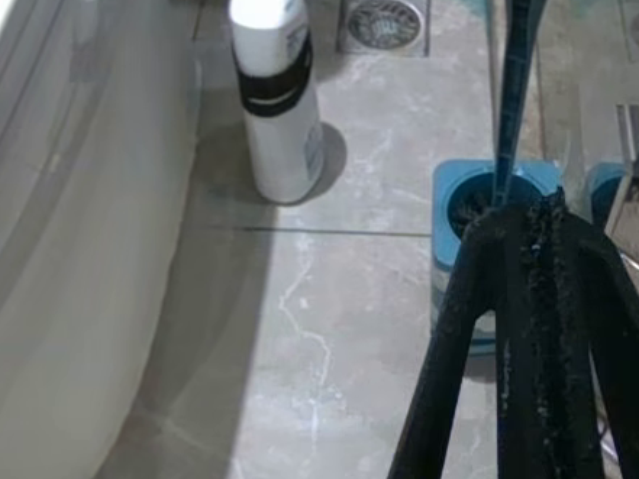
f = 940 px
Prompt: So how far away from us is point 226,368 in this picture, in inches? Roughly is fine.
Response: 29

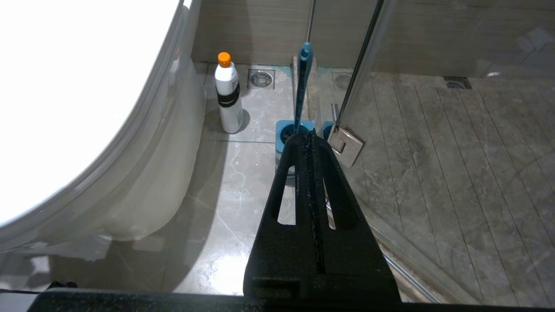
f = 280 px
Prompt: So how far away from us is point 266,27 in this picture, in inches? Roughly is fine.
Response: 33

